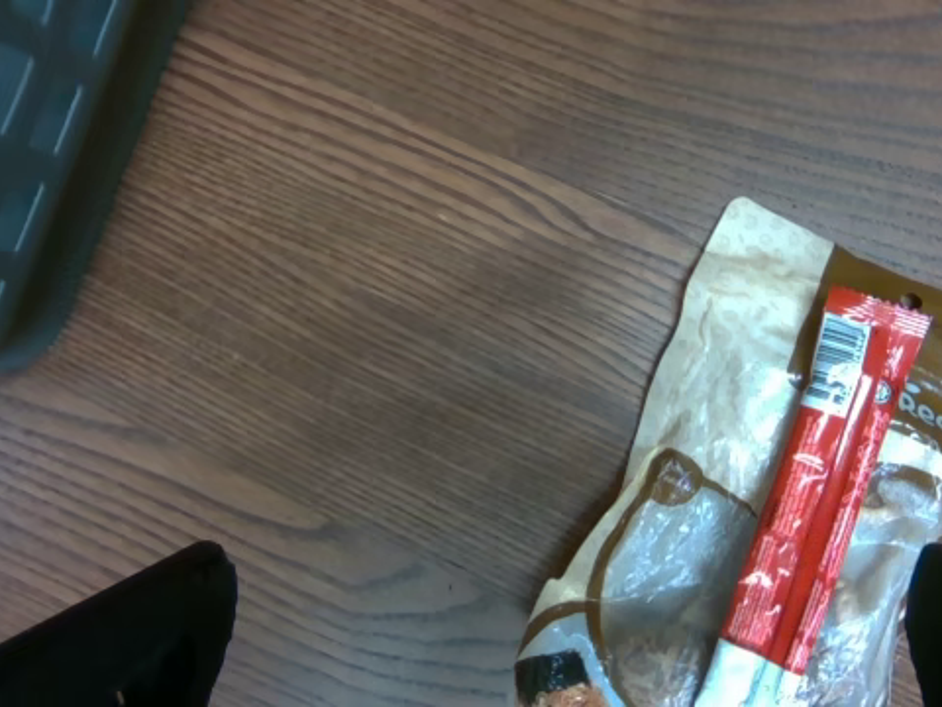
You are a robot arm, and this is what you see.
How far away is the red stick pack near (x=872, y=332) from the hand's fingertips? 0.161 meters
